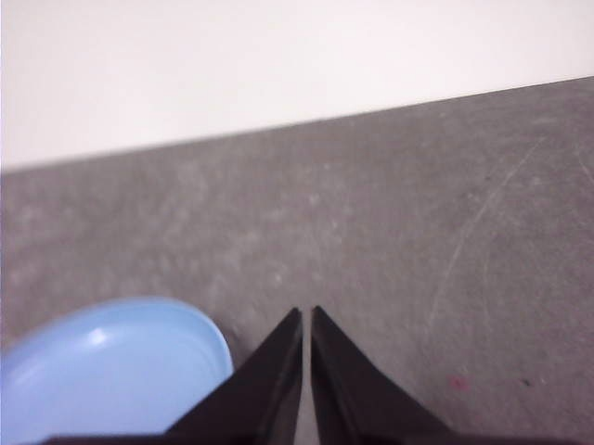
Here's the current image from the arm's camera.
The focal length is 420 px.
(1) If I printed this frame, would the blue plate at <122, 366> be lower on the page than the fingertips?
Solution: yes
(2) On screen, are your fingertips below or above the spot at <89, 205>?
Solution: below
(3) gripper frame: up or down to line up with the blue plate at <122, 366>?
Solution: down
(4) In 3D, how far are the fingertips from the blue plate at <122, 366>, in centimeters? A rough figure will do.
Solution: 23cm
